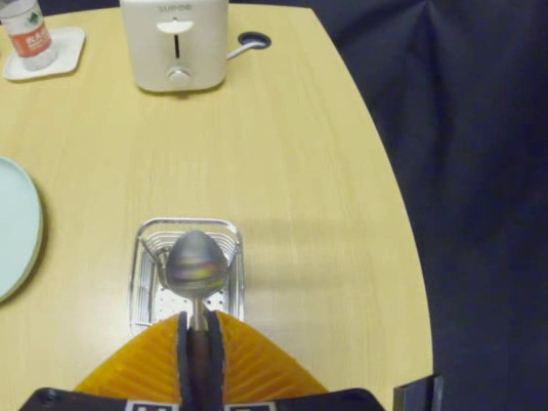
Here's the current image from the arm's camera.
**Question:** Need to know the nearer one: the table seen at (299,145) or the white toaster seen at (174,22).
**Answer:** The white toaster, it seems.

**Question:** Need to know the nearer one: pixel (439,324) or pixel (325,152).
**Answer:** Pixel (325,152), it seems.

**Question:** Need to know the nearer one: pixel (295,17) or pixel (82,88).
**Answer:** Pixel (82,88), it seems.

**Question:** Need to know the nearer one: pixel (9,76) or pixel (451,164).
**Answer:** Pixel (9,76), it seems.

